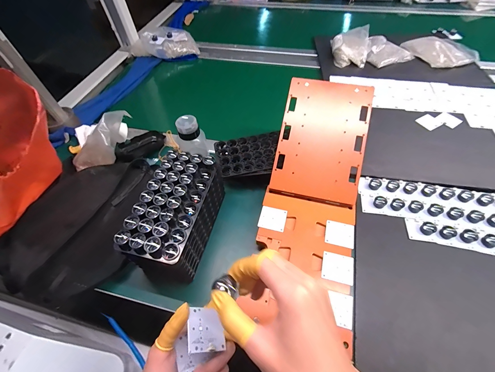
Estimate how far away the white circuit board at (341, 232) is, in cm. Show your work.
Opposite edges: (325, 231), (354, 237)
True size ≈ 5.2 cm
Apparent size = √((354 - 325)² + (237 - 231)²) = 30 px
Focal length ≈ 230 px
Depth = focal length × true size / apparent size = 230 × 5.2 / 30 = 39.9 cm
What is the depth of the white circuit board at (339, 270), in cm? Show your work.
Opposite edges: (324, 251), (352, 285)
True size ≈ 7.1 cm
Apparent size = √((352 - 324)² + (285 - 251)²) = 44 px
Depth = focal length × true size / apparent size = 230 × 7.1 / 44 = 37.1 cm
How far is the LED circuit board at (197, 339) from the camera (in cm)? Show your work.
Opposite edges: (193, 307), (193, 371)
True size ≈ 7.3 cm
Apparent size = 371 - 307 = 64 px
Depth = focal length × true size / apparent size = 230 × 7.3 / 64 = 26.2 cm
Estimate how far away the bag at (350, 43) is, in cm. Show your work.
Opposite edges: (360, 26), (360, 68)
True size ≈ 14.0 cm
Apparent size = 68 - 26 = 42 px
Depth = focal length × true size / apparent size = 230 × 14.0 / 42 = 76.7 cm
